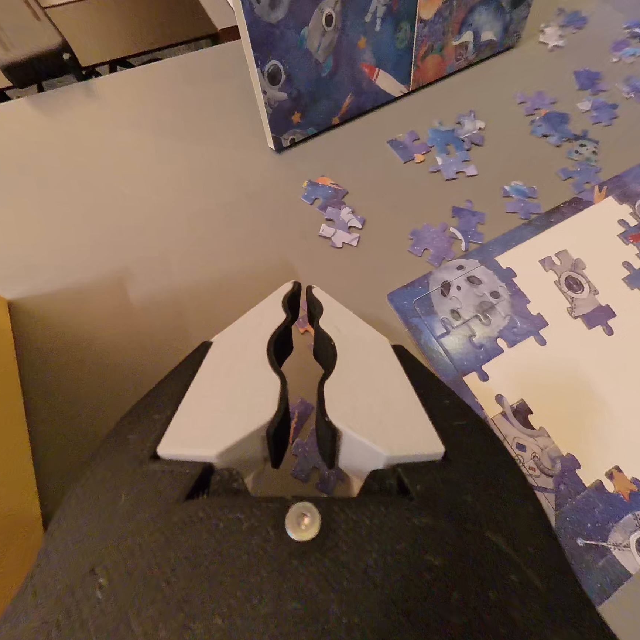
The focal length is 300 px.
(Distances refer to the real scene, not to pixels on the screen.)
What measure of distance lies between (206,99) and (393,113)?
17.2cm

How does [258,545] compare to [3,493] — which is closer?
[258,545]

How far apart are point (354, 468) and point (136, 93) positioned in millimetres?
352

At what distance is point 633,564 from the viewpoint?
0.602 feet

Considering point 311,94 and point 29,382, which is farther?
point 311,94

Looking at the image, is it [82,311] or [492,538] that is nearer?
[492,538]

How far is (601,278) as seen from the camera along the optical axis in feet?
0.799

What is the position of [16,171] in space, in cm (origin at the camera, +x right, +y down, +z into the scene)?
(-24.2, -11.8, 22.6)

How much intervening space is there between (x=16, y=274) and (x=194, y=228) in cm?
12.6

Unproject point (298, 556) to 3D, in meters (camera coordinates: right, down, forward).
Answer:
(-0.003, 0.037, 0.046)

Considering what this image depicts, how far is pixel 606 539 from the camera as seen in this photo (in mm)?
186

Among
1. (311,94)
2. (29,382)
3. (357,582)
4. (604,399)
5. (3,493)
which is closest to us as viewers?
(357,582)

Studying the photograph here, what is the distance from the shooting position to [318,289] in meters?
0.128

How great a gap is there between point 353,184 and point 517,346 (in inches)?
7.02

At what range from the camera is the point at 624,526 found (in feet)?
0.621

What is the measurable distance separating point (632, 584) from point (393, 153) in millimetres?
333

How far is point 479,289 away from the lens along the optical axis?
9.11 inches

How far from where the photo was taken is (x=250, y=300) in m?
0.213

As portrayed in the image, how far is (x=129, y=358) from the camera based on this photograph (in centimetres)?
19.3

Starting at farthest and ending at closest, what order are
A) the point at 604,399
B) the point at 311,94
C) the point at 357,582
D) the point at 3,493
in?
1. the point at 311,94
2. the point at 604,399
3. the point at 3,493
4. the point at 357,582

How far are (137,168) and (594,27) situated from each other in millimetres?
512

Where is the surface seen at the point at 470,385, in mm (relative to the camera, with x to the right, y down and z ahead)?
(102, 45, 208)

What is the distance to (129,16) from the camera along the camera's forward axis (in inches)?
11.48
